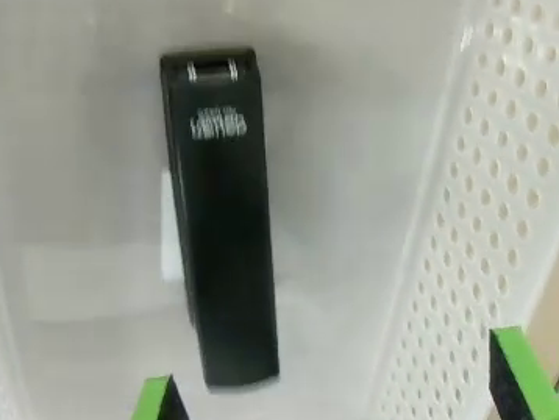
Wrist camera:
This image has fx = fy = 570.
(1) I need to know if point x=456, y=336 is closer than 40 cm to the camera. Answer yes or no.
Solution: Yes
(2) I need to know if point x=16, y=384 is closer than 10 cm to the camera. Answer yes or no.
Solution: No
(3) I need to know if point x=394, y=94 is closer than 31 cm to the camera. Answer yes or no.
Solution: Yes
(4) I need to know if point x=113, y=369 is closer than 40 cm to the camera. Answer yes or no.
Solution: Yes
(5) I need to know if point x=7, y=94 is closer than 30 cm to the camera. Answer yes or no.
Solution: Yes
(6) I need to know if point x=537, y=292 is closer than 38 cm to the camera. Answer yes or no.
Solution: Yes
